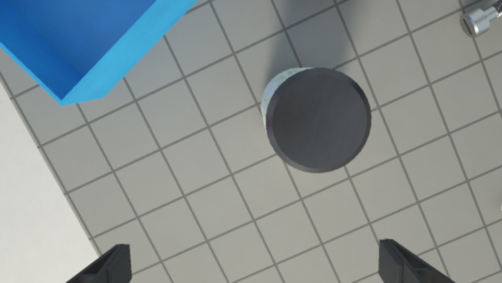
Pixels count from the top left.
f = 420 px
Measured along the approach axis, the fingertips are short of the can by 10.9 centimeters.
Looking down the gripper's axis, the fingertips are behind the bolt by 20.9 centimeters.
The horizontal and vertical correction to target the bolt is 18.5 centimeters to the right and 10.8 centimeters up.
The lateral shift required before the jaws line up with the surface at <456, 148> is 18.6 centimeters to the right.
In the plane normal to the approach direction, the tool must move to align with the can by 3.8 centimeters to the right and 3.9 centimeters up.
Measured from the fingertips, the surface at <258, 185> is 23.4 centimeters away.
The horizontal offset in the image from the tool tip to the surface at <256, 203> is 0.3 centimeters to the right.
